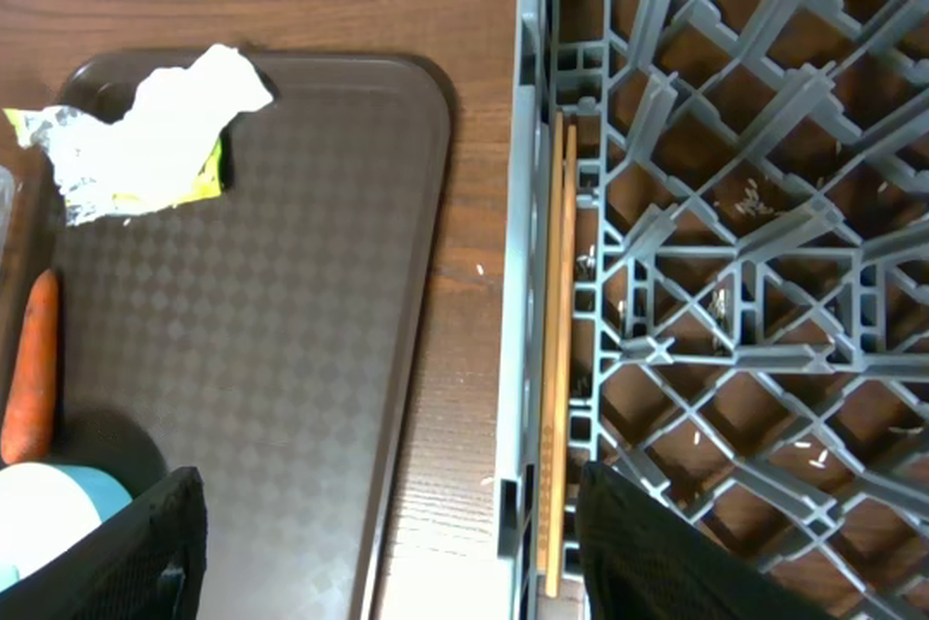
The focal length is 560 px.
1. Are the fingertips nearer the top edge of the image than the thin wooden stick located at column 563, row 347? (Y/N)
N.
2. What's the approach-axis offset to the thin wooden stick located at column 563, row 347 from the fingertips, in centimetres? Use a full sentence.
Along the gripper's pointing direction, the thin wooden stick located at column 563, row 347 lies ahead of the fingertips by 18.0 centimetres.
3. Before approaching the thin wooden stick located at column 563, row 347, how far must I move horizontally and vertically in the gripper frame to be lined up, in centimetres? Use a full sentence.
Move the gripper 8.6 centimetres to the right and 6.6 centimetres down.
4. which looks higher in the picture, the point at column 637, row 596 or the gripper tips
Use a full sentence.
The gripper tips are higher in the picture.
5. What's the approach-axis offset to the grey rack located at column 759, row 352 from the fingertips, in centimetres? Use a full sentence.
Along the gripper's pointing direction, the grey rack located at column 759, row 352 lies ahead of the fingertips by 16.0 centimetres.
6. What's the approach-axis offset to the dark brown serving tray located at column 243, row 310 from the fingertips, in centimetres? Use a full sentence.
Along the gripper's pointing direction, the dark brown serving tray located at column 243, row 310 lies ahead of the fingertips by 26.0 centimetres.
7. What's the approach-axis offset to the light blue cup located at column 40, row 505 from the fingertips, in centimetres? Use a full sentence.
Along the gripper's pointing direction, the light blue cup located at column 40, row 505 lies ahead of the fingertips by 20.4 centimetres.
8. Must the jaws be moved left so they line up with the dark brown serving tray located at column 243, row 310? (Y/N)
Y.
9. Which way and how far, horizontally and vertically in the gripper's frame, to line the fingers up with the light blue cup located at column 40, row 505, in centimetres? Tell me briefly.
Shift 23.3 centimetres to the left and 19.9 centimetres down.
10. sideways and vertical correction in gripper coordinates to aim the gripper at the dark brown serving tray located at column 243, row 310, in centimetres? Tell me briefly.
Go 9.9 centimetres to the left and 8.3 centimetres down.
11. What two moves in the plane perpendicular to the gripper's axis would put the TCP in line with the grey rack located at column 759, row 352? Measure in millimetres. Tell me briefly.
Shift 173 millimetres to the right and 57 millimetres down.
